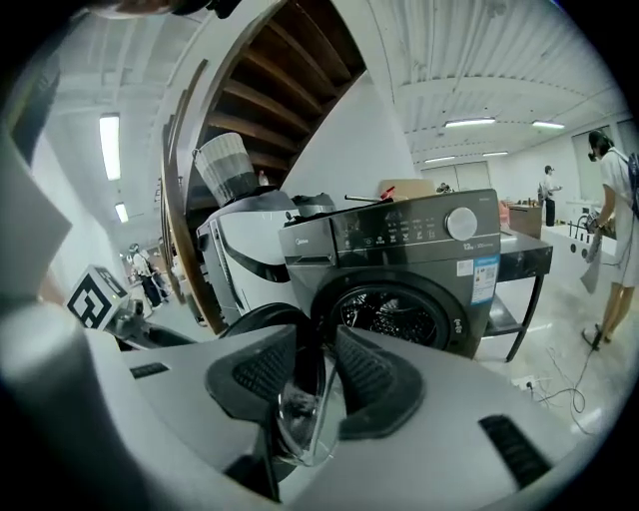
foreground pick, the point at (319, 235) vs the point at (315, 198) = point at (319, 235)
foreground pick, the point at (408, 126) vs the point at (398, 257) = point at (398, 257)
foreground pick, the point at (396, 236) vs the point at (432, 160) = point at (396, 236)
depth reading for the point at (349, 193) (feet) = 5.6
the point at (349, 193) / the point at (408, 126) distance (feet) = 9.6
